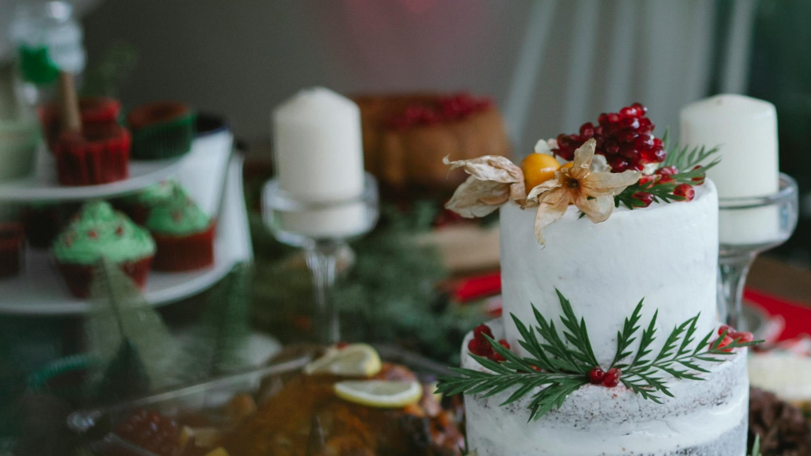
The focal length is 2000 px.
- closest to cam between the spot at pixel <298, 451> and the green fern sprig at <576, 358>?
= green fern sprig at <576, 358>
- Give me the range from the camera to the two-tier white cake. [metres] Just the number.
= 1.039
- From the camera, how far is the spot at pixel <593, 295>? [metres] Just the number.
= 1.032
